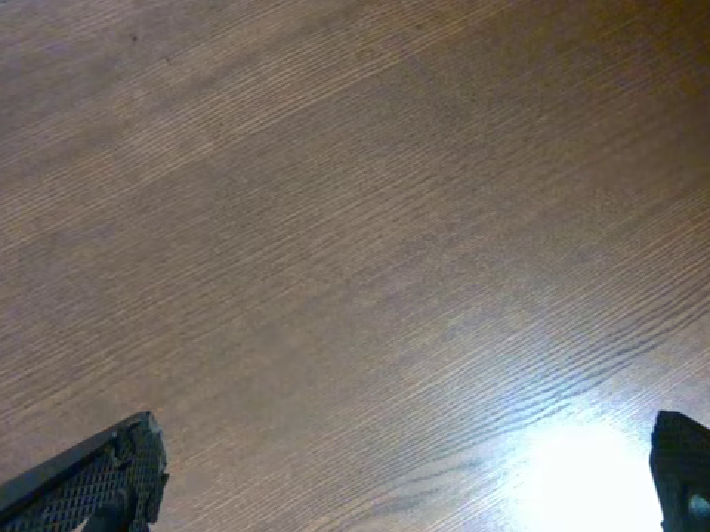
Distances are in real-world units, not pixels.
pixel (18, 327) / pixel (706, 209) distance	48 cm
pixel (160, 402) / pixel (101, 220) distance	12 cm
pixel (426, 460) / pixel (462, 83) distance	26 cm
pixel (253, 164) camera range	32 cm
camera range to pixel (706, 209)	34 cm
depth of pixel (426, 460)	32 cm
